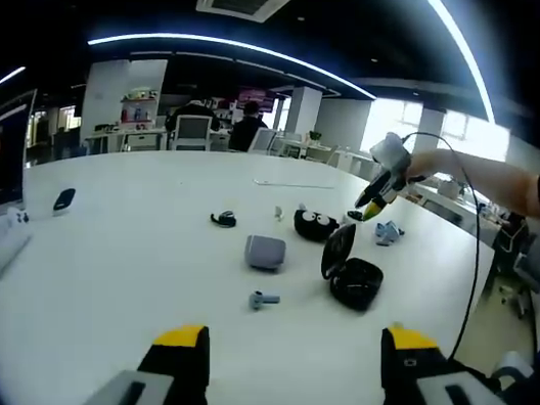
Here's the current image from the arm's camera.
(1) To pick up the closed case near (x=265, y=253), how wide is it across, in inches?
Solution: About 1.9 in.
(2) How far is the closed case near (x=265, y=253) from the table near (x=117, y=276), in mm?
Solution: About 178 mm.
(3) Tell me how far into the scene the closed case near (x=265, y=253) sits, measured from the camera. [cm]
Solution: About 24.8 cm.
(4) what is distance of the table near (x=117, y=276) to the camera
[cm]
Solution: About 17.1 cm.
